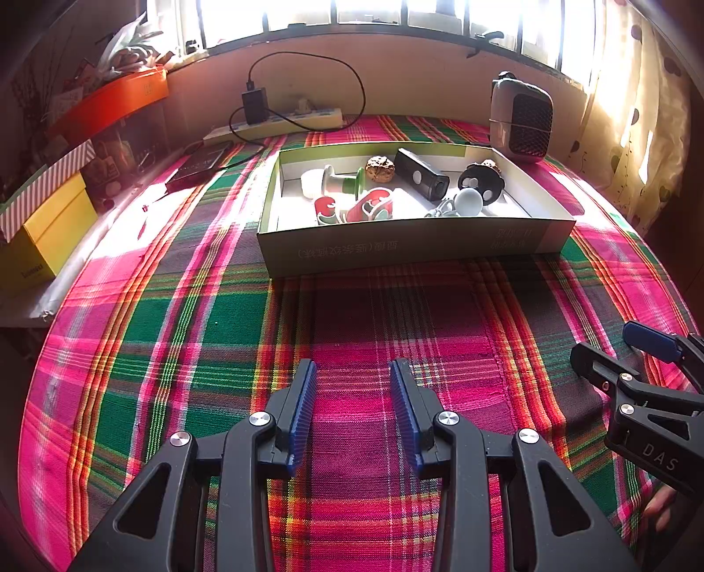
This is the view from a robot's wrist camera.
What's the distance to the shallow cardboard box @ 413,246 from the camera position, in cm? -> Around 16.1 centimeters.
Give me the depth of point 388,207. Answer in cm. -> It's roughly 19.3 centimeters from the lens.
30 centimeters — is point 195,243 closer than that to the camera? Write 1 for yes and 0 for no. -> 1
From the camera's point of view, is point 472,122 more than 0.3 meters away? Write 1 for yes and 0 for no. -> 1
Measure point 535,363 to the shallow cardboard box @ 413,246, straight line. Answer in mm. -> It comes to 101 millimeters.
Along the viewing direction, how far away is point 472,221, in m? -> Roughly 0.151 meters from the viewpoint.
